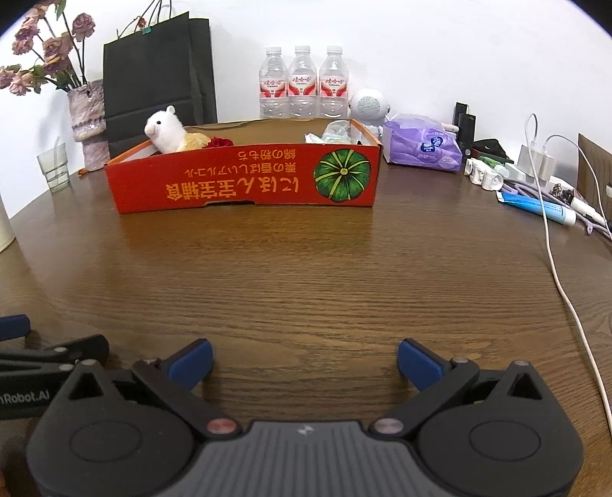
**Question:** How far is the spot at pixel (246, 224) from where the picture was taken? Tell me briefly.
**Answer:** The distance from the camera to the spot at pixel (246, 224) is 0.269 m.

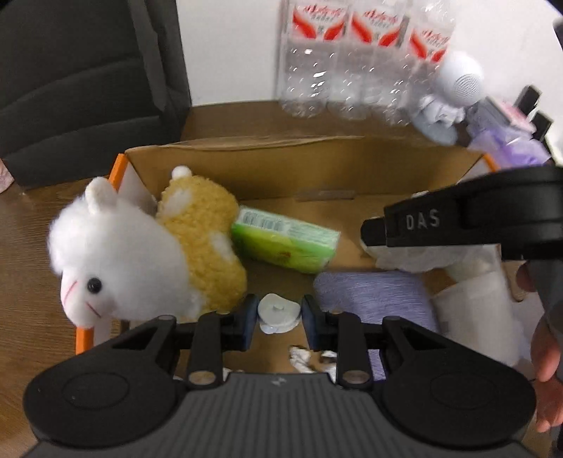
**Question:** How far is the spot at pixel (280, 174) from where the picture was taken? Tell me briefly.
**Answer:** The distance from the camera to the spot at pixel (280, 174) is 0.201 m.

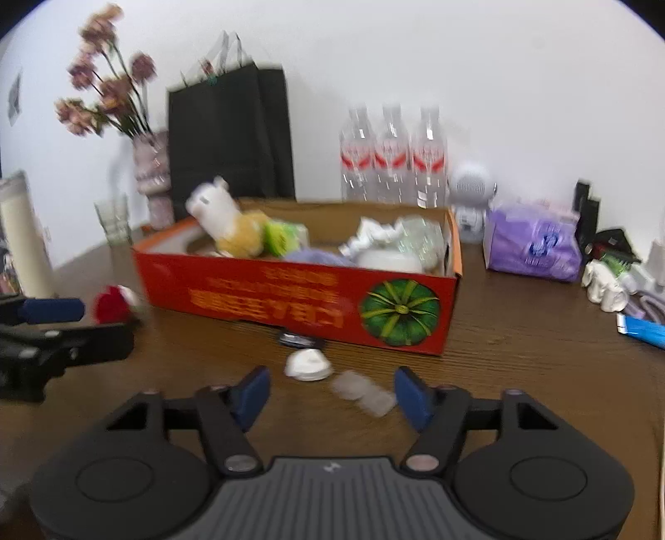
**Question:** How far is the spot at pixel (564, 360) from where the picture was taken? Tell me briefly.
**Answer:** The distance from the camera to the spot at pixel (564, 360) is 0.209 m.

